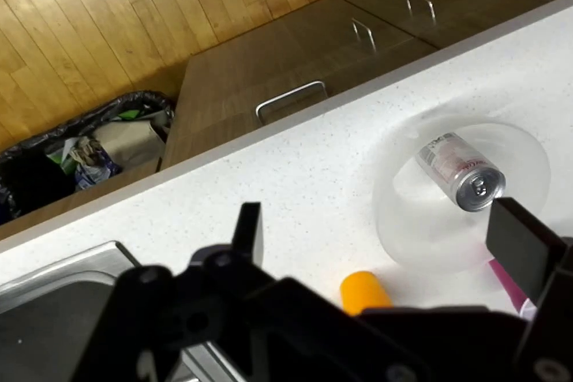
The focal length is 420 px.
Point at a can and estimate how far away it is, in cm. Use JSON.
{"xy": [457, 167], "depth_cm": 43.3}
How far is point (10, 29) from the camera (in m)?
1.147
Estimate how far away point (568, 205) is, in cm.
60.8
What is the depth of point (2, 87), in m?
1.216
